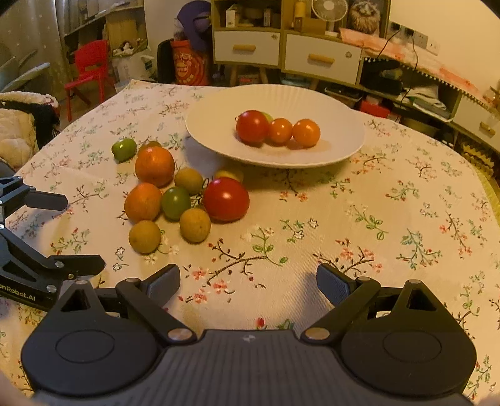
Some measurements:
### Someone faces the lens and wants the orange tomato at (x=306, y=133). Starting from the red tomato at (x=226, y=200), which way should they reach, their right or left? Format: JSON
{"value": "left"}

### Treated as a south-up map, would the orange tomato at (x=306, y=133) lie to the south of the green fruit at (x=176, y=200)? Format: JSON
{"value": "yes"}

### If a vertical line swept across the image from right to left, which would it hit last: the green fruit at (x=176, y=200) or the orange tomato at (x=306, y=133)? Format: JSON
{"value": "the green fruit"}

